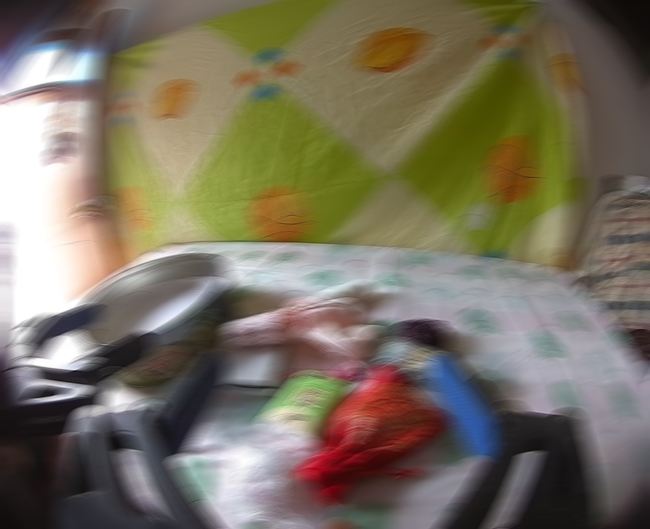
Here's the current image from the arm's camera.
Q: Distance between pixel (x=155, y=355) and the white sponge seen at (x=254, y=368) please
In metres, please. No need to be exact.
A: About 0.11 m.
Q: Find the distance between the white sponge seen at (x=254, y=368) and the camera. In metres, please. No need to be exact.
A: About 0.22 m.
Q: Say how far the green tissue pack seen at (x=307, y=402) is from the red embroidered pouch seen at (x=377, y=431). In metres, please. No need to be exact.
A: About 0.06 m.
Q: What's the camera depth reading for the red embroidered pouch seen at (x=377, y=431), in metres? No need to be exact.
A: About 0.15 m.
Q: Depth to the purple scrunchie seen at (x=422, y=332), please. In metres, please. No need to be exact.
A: About 0.25 m.
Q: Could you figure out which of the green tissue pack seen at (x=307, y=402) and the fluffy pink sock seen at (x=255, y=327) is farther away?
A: The fluffy pink sock.
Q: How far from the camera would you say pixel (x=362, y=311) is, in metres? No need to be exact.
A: About 0.35 m.
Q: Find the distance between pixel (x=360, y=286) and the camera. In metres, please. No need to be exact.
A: About 0.36 m.
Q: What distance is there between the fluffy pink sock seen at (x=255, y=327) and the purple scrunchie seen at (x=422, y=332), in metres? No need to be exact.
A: About 0.18 m.
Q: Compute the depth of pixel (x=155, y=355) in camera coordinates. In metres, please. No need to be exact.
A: About 0.21 m.
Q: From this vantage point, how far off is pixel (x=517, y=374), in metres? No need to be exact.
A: About 0.21 m.
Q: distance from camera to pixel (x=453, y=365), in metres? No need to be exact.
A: About 0.09 m.
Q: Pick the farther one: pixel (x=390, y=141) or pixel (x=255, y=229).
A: Pixel (x=255, y=229).
